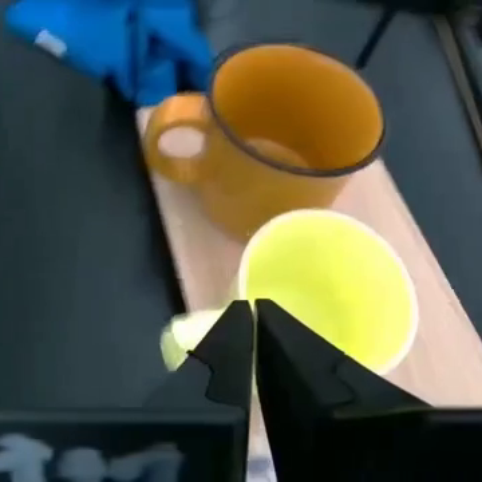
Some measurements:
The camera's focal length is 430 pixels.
Image-space vertical direction needed to move the blue cloth at (133, 42) onto the orange mug at (288, 119): up or down?
Answer:
Down
Would a person carrying the blue cloth at (133, 42) over to the yellow mug at (320, 265) have to move it toward the right or the left side of the photo?
Answer:
Right
If the robot picked up the yellow mug at (320, 265) and set it down at the blue cloth at (133, 42), would the object move farther from the camera or closer to the camera?
Answer:
Farther
Relative position in the image: is the blue cloth at (133, 42) right or left of the orange mug at (288, 119)?
Answer:
Left
Is the orange mug at (288, 119) slimmer than 9in? (yes/no)
Answer:
Yes
In image coordinates, must the yellow mug at (320, 265) move up or down to reach the orange mug at (288, 119)?
Answer:
Up
